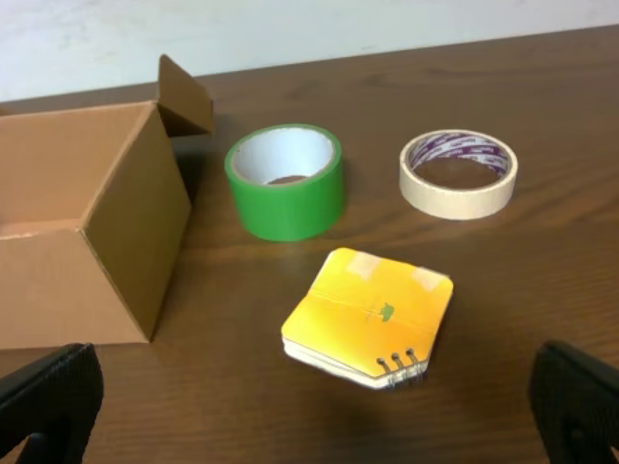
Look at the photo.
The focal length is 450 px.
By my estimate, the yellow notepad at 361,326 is 26 centimetres from the camera.
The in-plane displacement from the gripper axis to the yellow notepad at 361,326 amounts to 3 centimetres to the right and 10 centimetres down.
